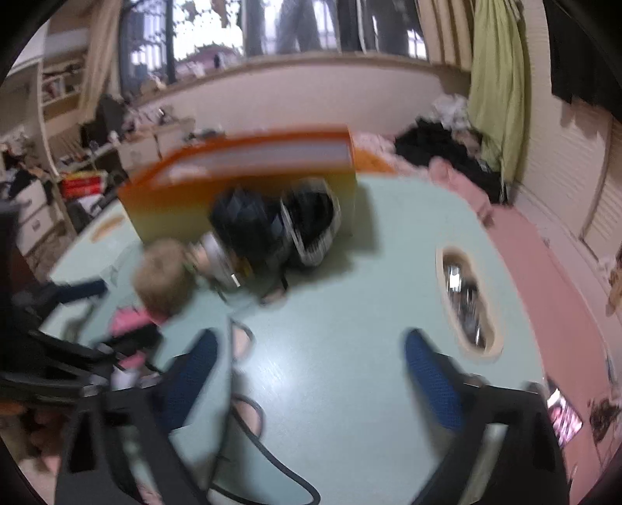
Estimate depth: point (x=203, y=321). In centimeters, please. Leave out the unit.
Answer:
16.9
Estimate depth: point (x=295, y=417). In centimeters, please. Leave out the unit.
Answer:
11.3
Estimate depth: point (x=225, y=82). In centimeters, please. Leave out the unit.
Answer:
113.9
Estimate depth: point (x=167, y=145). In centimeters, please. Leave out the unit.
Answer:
119.1
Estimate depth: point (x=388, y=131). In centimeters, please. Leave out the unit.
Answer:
124.3
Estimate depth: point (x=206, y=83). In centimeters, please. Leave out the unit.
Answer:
114.3
